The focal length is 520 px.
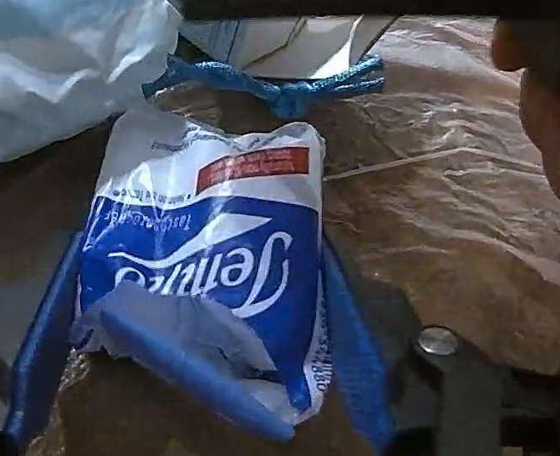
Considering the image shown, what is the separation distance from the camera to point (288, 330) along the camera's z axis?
0.338 ft

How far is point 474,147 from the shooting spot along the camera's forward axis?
0.179m

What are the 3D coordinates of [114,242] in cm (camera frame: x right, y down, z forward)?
(-3.5, 0.4, 10.9)

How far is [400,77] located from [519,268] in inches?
3.21

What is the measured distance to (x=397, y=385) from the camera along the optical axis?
0.251 feet

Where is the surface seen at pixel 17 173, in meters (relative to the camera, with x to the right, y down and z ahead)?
(-0.072, -0.013, 0.131)

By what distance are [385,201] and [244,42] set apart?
0.209 feet

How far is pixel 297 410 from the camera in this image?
0.099 metres

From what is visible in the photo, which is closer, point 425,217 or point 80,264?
point 80,264

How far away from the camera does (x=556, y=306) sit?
0.157 meters

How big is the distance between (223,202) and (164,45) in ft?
0.134

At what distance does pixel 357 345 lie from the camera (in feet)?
0.290

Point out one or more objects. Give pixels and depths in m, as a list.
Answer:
- tissue pack (210, 244): 0.108 m

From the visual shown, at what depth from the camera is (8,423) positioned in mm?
63

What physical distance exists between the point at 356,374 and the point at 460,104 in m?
0.134

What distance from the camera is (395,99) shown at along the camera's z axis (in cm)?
18.0

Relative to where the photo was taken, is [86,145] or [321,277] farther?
[86,145]

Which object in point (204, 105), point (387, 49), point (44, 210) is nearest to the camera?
point (44, 210)
